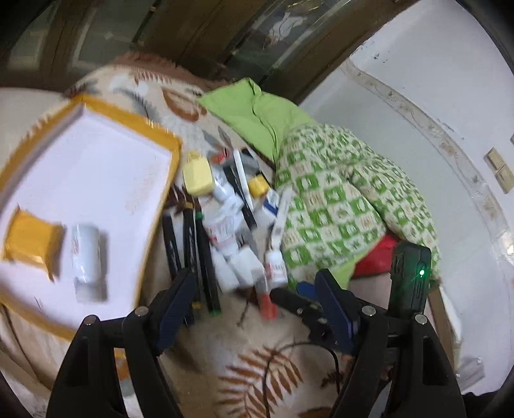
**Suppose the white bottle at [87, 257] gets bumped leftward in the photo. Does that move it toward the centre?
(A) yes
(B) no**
B

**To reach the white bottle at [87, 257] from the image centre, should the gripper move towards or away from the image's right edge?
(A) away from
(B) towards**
A

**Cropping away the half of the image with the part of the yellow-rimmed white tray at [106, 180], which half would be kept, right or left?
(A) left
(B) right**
B

